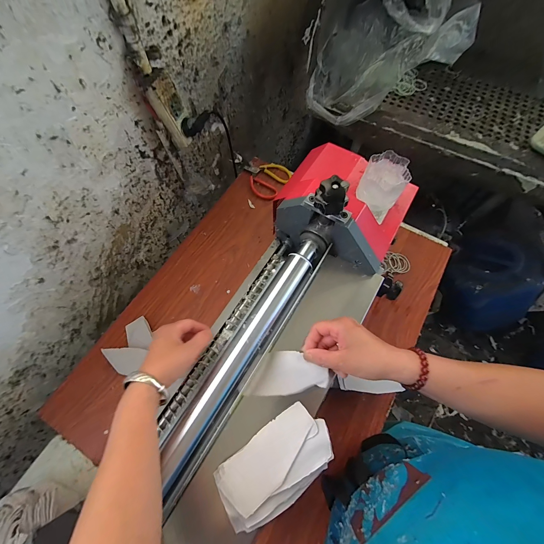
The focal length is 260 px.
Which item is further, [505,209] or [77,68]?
[505,209]

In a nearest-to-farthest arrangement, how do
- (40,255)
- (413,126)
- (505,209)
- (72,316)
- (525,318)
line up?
(40,255) → (72,316) → (413,126) → (505,209) → (525,318)

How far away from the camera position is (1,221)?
1.304 ft

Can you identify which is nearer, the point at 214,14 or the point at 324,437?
the point at 324,437

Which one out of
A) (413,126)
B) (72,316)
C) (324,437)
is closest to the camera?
(324,437)

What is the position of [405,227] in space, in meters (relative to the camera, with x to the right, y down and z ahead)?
(0.362, -0.122, 0.699)

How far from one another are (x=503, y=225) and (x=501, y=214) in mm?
45

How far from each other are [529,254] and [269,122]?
1.090 meters

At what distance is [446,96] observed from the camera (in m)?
0.775

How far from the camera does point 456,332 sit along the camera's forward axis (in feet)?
4.238

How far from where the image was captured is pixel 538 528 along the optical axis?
0.557 ft

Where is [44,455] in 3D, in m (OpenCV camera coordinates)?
(-0.436, 0.352, 0.495)

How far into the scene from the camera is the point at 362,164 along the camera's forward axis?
51.6cm

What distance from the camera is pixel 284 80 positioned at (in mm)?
962

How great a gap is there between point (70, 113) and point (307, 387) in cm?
55.8

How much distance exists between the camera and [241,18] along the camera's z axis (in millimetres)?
641

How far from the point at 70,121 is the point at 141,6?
0.227 m

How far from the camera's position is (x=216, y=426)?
33.0cm

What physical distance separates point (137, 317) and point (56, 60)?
0.467 m

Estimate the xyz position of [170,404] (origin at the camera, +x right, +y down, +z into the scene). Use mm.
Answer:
(-155, 203, 395)

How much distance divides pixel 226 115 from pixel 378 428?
878 mm

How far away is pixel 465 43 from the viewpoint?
56.0 cm

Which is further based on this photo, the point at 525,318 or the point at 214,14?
the point at 525,318
